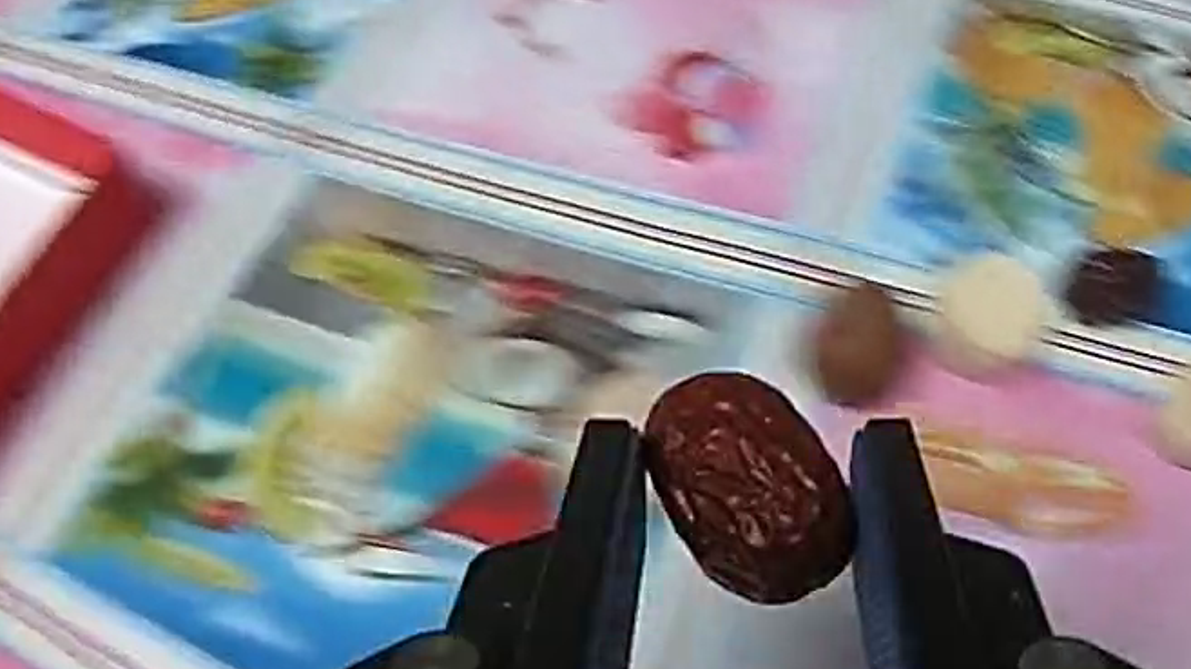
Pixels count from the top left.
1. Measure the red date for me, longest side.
27 millimeters
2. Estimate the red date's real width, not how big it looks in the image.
18 millimeters
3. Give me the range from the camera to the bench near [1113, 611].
200 millimeters
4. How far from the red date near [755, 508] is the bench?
126 millimeters
